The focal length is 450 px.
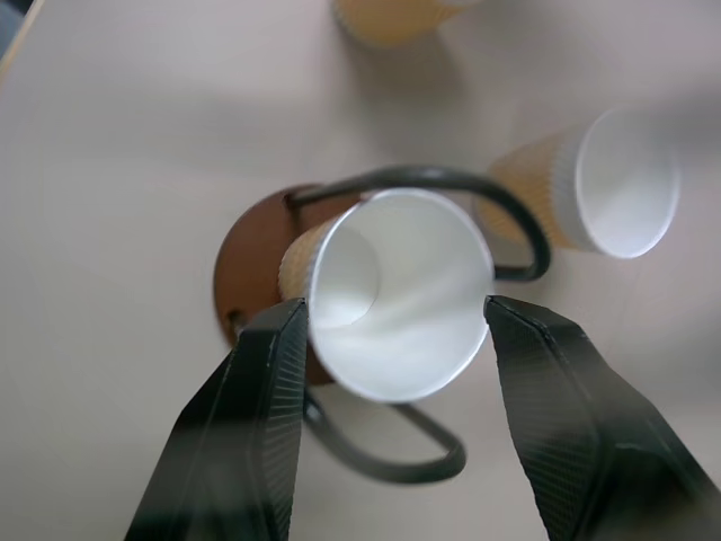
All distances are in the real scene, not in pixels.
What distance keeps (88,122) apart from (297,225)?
10.6 cm

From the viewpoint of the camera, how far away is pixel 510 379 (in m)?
0.09

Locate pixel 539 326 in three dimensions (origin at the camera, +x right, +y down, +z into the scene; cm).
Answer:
(3.2, 0.9, 7.8)

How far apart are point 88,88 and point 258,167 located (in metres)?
0.08

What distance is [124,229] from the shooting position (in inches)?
8.06

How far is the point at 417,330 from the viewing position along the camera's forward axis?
19.4cm

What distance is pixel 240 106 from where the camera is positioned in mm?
223

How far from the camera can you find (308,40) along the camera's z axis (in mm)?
234

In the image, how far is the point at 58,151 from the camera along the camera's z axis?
7.62 inches

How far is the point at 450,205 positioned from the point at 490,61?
0.571ft

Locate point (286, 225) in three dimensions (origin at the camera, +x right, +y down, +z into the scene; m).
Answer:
(-0.035, -0.024, 0.228)

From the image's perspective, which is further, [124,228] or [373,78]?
[373,78]

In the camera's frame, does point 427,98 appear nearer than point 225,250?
No

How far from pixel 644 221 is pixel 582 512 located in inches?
8.41

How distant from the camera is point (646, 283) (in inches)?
13.91

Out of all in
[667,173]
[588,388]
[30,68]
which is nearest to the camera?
[588,388]

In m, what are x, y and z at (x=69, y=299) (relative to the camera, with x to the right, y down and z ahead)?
(-0.129, 0.012, 0.198)

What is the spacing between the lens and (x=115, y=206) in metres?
0.20

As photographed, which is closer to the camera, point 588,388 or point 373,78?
point 588,388

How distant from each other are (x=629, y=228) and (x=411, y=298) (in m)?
0.13

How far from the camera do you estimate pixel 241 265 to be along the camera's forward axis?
0.22 m

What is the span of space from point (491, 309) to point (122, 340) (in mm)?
179

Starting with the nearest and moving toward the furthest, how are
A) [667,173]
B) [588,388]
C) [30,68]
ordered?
[588,388] → [30,68] → [667,173]
